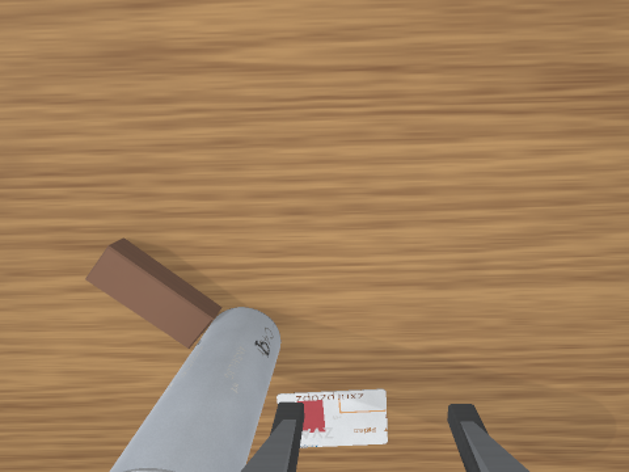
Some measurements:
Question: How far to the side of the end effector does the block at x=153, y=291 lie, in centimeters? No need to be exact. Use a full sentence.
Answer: Centering the tool tip on the block at x=153, y=291 calls for a sideways translation of 14 centimeters to the left.

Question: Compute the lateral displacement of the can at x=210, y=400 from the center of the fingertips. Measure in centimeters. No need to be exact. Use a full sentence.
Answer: Seen from the wrist camera, the can at x=210, y=400 is offset from the fingertips by 7 centimeters to the left.

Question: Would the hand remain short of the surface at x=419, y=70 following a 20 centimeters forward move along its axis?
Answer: no

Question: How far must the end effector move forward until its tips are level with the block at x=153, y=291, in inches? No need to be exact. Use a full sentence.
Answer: The fingertips would draw level with the block at x=153, y=291 after a forward move of 5 inches.

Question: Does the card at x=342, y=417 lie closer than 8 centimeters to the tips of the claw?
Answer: no

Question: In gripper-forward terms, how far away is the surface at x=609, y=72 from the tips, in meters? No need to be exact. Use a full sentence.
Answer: The remaining forward travel before the fingers are even with the surface at x=609, y=72 is 0.13 meters.

